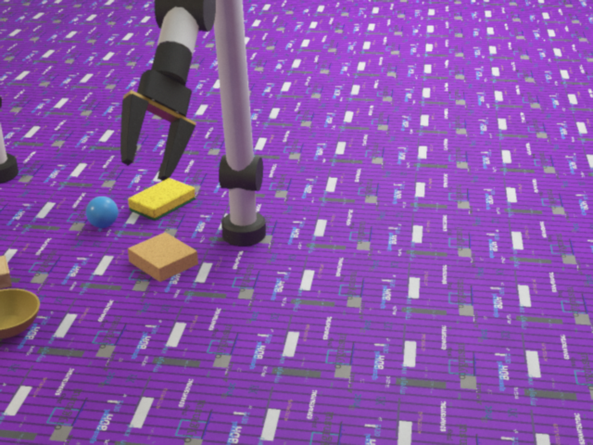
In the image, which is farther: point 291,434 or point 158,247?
point 158,247

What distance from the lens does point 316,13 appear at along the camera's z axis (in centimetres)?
278.3

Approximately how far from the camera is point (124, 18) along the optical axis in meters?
2.76

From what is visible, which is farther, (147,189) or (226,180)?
(147,189)

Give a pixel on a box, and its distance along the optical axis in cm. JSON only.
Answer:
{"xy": [162, 257], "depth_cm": 147.6}

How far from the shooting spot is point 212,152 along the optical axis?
1896mm

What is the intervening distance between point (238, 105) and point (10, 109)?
35.84 inches

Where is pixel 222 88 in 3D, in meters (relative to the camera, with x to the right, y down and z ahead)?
(-0.116, -0.211, 1.413)

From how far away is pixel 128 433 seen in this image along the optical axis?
115.1cm

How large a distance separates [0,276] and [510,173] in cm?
98.8

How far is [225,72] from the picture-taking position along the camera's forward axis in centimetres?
139.1

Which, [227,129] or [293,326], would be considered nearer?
[293,326]

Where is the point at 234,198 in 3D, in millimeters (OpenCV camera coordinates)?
(-105, -40, 1527)

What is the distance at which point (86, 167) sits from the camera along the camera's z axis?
72.42 inches

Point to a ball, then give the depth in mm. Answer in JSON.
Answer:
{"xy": [102, 211], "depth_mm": 1583}

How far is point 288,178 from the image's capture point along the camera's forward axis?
178.5 cm

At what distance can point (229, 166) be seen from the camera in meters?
1.50

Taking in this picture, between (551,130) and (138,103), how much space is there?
3.913ft

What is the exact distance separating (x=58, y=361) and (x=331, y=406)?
0.40 m
